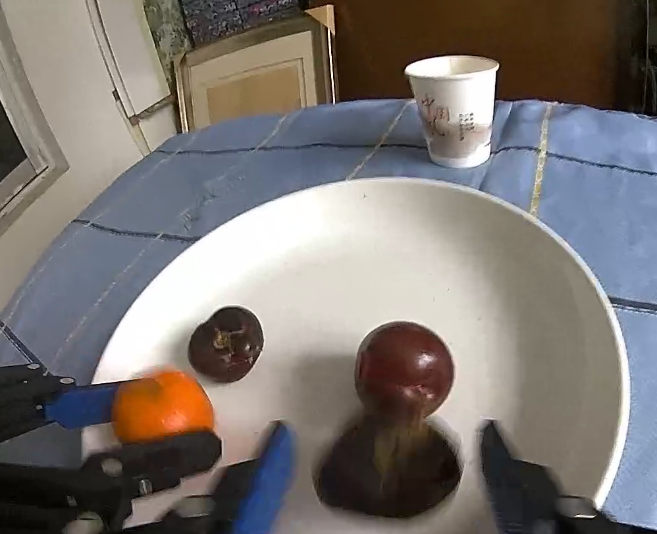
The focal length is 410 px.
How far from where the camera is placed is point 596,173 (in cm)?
27.1

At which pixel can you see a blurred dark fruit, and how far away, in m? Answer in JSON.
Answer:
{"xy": [391, 473], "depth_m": 0.121}

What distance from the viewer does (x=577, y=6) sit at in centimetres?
73.1

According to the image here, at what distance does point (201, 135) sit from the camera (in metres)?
0.563

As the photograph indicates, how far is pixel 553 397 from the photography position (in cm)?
13.8

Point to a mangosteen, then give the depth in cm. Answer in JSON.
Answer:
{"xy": [226, 344], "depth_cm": 19.1}

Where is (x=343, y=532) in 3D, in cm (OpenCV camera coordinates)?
(0.3, 9.9, 13.0)

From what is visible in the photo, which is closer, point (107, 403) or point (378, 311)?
point (107, 403)

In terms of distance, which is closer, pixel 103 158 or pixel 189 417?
pixel 189 417

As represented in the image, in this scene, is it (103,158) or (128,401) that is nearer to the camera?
(128,401)

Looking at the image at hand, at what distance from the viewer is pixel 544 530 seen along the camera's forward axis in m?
0.061

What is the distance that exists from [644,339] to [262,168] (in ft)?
1.204

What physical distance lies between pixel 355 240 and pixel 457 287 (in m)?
0.073

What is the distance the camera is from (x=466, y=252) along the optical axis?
0.706ft

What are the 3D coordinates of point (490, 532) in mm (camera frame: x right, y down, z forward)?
(53, 89, 108)

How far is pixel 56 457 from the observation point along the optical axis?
0.203 meters

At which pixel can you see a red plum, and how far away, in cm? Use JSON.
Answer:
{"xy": [406, 369], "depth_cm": 14.1}

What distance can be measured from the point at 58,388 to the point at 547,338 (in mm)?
220

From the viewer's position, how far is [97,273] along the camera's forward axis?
0.357 m

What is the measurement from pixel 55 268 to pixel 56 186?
38.25 inches
